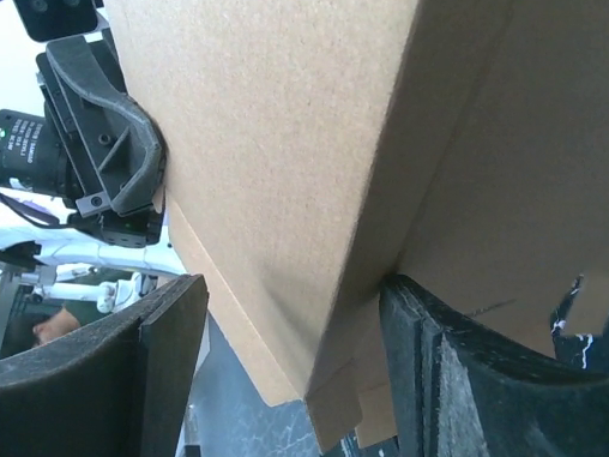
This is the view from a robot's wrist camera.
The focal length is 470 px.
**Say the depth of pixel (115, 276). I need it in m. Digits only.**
1.581

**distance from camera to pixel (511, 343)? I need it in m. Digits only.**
0.086

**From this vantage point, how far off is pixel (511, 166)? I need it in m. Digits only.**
0.117

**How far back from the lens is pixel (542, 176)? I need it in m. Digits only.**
0.130

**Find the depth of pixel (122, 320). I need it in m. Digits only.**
0.098

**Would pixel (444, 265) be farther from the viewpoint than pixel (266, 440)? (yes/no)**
No.

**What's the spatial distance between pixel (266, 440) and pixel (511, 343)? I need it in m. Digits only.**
0.635

